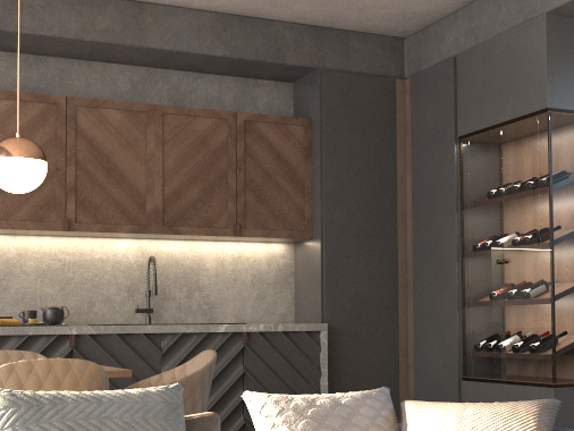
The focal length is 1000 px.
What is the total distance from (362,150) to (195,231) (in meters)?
1.33

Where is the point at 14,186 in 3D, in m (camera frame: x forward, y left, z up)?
(4.34, 1.13, 0.12)

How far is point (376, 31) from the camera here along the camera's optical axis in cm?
729

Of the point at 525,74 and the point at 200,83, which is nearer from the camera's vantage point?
the point at 525,74

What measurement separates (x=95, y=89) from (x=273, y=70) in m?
1.23

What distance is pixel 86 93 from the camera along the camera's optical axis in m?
7.03

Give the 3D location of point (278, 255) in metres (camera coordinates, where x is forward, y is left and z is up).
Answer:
(7.42, 0.06, -0.30)

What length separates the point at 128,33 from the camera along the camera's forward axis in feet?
21.9

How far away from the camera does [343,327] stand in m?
6.99

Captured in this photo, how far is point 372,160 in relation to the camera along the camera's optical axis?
284 inches

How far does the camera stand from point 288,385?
6.74 m

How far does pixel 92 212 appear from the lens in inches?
260

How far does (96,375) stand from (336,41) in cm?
415

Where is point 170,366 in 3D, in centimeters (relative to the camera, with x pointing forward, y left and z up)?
(645, 74, -97)

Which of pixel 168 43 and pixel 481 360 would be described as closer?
pixel 481 360

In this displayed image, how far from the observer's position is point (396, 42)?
7.41 m

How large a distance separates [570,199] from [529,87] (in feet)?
2.37

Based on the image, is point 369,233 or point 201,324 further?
point 369,233

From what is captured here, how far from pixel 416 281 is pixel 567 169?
1.67 meters

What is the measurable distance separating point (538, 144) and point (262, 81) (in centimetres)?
242

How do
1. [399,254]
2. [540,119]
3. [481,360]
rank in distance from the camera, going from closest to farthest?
1. [540,119]
2. [481,360]
3. [399,254]

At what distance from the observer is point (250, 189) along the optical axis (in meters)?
7.02

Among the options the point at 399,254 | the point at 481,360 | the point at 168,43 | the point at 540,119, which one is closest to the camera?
the point at 540,119
